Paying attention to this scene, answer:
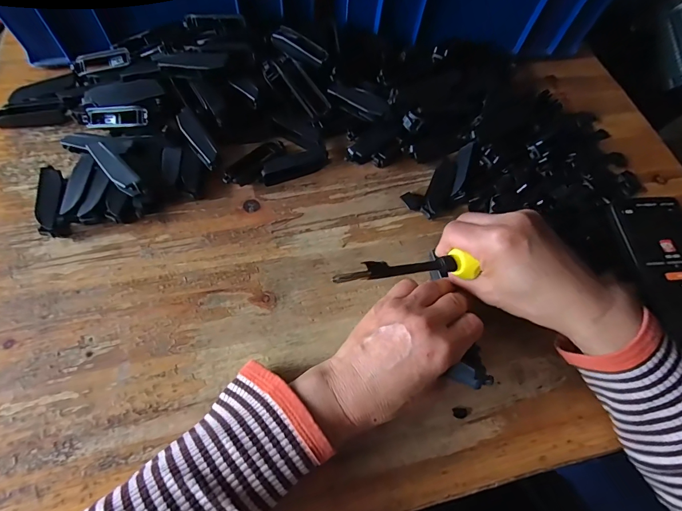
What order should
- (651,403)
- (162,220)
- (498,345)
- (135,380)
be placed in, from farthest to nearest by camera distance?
(162,220), (498,345), (135,380), (651,403)

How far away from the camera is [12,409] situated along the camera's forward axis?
256mm

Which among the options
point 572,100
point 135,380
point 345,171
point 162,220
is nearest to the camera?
point 135,380

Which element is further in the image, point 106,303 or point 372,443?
point 106,303

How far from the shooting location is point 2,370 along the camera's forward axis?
0.872ft

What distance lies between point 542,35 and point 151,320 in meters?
0.552

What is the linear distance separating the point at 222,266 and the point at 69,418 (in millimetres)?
152

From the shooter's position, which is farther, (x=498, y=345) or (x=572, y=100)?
(x=572, y=100)

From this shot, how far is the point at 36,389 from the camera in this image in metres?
0.262

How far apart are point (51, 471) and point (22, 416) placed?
47 millimetres

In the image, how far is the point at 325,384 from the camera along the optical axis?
0.231m

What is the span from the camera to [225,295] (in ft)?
0.997

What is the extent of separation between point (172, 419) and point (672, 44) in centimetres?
89.7

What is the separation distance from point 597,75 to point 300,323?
508mm

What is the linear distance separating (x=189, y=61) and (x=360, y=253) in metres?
0.257

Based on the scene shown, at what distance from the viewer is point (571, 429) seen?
0.912 ft

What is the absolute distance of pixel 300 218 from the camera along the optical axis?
0.346 m

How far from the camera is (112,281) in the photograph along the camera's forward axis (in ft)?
0.993

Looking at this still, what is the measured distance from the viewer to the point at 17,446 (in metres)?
0.247

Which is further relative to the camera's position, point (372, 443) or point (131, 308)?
point (131, 308)

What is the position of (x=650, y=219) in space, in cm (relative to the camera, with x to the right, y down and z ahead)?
(30.9, -3.6, 35.6)

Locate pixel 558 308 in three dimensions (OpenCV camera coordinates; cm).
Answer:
(14.2, 3.5, 23.3)

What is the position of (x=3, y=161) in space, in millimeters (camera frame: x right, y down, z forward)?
(-329, -92, 347)
